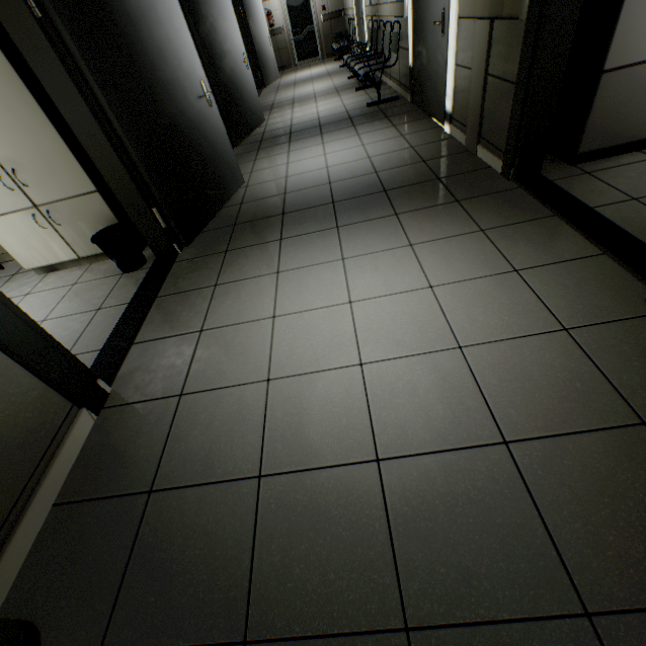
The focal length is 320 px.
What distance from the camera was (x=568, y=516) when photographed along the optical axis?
41.8 inches

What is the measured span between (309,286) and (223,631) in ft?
5.76

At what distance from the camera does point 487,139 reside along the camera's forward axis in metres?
2.99

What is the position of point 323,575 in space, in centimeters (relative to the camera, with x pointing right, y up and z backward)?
(0, -85, -109)

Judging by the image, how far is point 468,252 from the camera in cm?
215

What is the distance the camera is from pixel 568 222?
6.98 ft

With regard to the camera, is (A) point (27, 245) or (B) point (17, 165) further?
(A) point (27, 245)

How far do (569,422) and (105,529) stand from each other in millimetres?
1926

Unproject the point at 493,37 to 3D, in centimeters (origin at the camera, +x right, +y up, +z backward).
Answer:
(137, 228, -259)

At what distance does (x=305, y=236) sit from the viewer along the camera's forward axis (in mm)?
2769

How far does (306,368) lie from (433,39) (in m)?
4.26

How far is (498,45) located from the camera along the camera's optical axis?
8.34 ft

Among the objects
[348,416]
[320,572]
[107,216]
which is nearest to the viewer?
[320,572]

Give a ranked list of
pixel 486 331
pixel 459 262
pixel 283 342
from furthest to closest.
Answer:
pixel 459 262 → pixel 283 342 → pixel 486 331

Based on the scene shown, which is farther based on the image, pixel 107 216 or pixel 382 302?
pixel 107 216

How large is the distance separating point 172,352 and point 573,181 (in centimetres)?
319

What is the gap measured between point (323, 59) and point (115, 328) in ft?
46.4

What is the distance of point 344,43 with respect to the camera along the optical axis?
9702mm

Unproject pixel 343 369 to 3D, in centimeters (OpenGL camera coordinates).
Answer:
(11, -24, -168)

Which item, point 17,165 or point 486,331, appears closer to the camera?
point 486,331

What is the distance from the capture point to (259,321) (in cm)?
209

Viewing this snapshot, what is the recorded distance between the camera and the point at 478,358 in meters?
1.56

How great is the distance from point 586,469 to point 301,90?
31.5 feet
